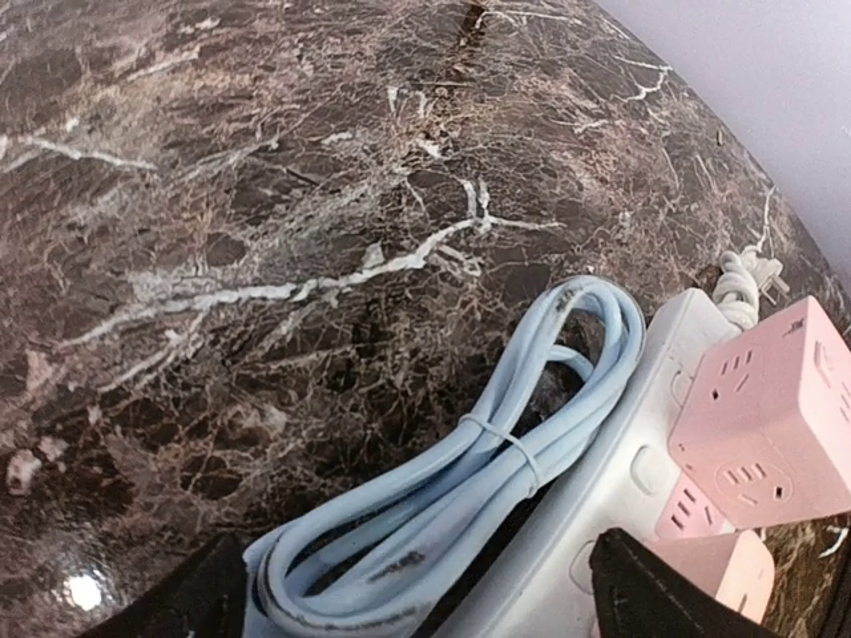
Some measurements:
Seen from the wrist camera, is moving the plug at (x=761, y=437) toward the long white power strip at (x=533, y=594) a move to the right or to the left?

left

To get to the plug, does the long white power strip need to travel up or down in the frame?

up

